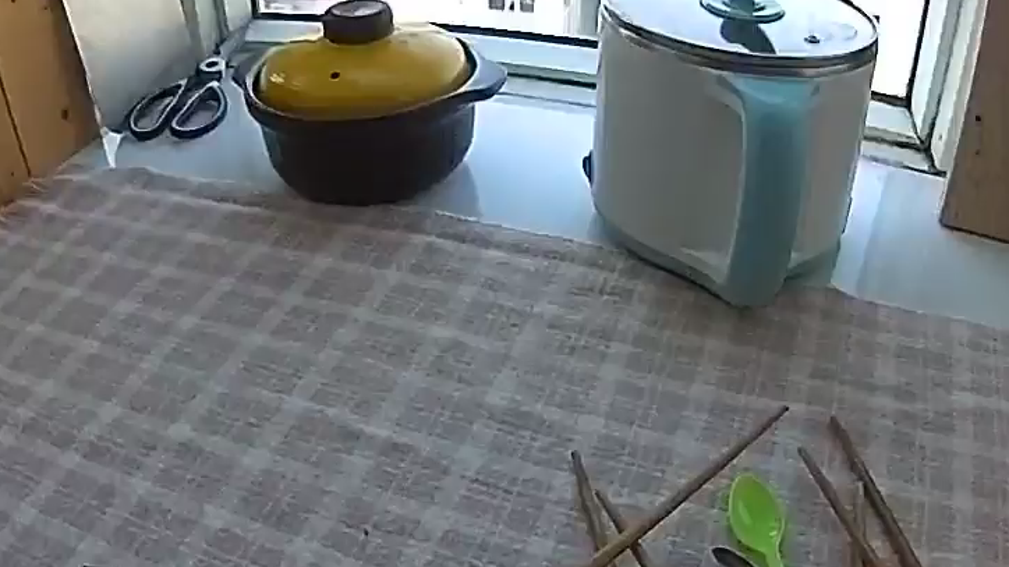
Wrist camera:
Which way across the photo must the yellow lid at pixel (372, 64) be dragged so that it reaches the green plastic spoon at pixel (751, 511)? Answer right or left.
Options: right | left
-> right
Suppose the green plastic spoon at pixel (751, 511) doesn't move. Would the yellow lid at pixel (372, 64) have to travel farther from the camera or closer to the camera to reach it?
Options: farther | closer
-> closer
Take the green plastic spoon at pixel (751, 511) as the reference point: in the frame, is the yellow lid at pixel (372, 64) up or down from it?
Options: up | down
-> up
